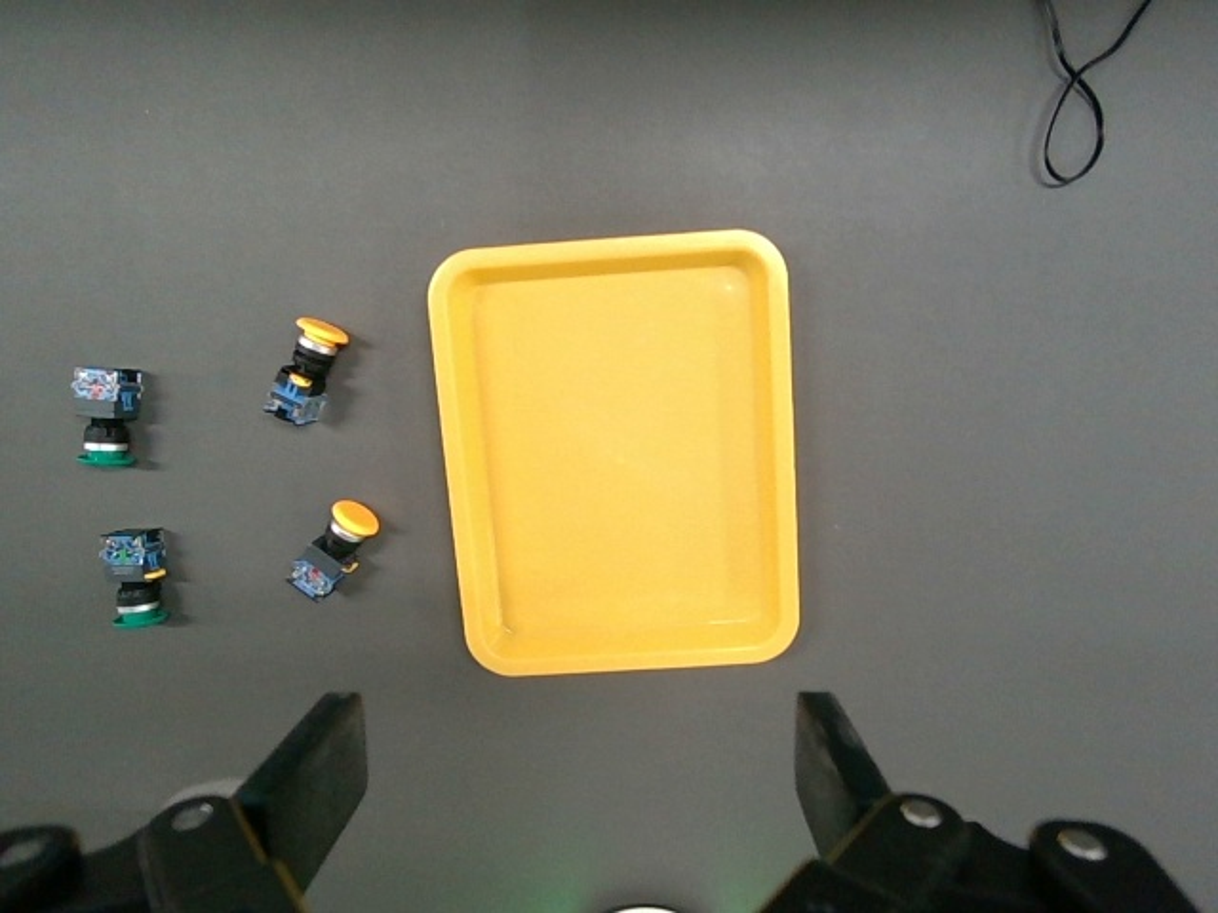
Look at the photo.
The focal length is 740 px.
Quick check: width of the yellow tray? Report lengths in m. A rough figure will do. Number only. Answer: 0.27
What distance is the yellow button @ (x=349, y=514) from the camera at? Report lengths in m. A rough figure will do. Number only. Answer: 0.58
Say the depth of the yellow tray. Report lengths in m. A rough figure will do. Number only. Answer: 0.58
